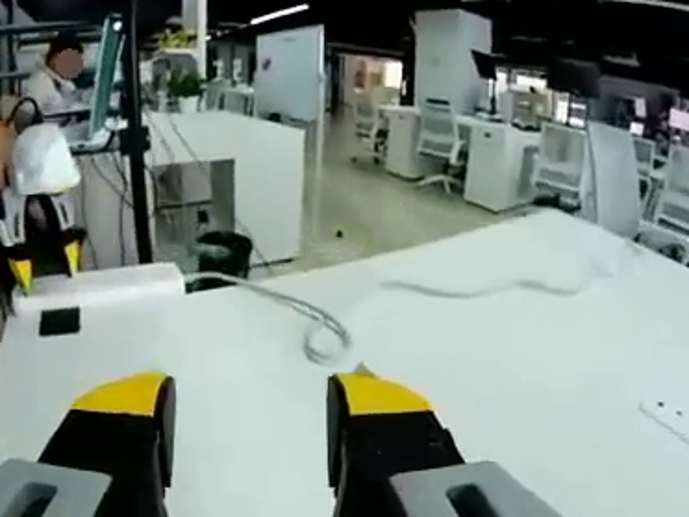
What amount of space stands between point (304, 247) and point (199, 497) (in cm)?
226.0

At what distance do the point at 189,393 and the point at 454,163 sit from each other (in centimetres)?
368.2

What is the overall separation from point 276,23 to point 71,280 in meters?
5.06

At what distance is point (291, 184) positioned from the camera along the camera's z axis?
2.05 meters

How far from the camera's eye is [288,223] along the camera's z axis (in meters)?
2.14

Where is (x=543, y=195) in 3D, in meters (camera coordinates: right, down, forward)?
(2.090, -0.550, 3.632)

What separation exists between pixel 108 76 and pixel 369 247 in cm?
202.3

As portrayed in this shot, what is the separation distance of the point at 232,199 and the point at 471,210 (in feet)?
7.65

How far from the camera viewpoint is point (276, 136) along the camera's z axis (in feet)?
6.19

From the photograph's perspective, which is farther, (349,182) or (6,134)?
(349,182)

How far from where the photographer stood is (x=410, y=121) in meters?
3.98

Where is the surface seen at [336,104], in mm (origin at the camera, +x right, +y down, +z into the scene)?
(-57, -1985, 4820)

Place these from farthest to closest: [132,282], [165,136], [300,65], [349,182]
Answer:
[349,182] → [300,65] → [165,136] → [132,282]

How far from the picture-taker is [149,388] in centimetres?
9.2

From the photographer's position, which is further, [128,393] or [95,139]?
[95,139]

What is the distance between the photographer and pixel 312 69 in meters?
2.12

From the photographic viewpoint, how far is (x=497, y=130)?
3.19m

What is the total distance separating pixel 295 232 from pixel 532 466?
2002 mm

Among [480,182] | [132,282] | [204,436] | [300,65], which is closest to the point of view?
[204,436]

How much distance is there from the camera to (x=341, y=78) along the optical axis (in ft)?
15.50

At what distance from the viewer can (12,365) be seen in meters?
0.27

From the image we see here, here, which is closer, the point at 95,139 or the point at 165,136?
the point at 95,139

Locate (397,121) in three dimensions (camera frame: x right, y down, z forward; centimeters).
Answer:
(62.6, -147.2, 410.3)
